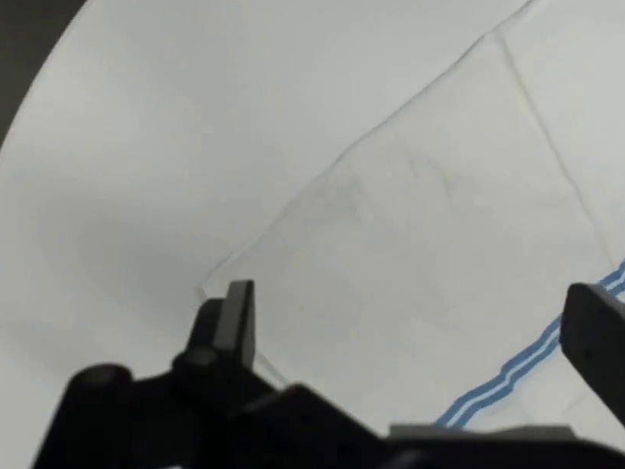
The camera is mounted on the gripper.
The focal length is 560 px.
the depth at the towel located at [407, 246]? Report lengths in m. I'd say 0.422 m.
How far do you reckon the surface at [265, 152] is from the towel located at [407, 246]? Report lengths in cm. approx 12.9 cm
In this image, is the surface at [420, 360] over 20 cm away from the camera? yes
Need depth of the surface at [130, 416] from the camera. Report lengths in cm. It's 9.8 cm away.
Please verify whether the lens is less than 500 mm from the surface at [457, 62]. yes
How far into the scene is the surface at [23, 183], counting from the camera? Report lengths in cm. About 34.1 cm from the camera.
